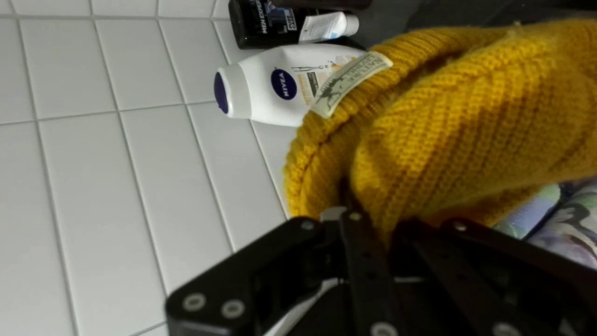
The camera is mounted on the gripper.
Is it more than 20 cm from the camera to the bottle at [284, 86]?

Yes

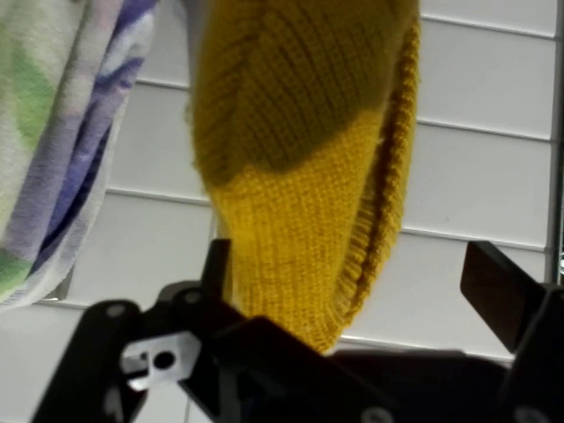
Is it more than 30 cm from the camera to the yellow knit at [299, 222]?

No

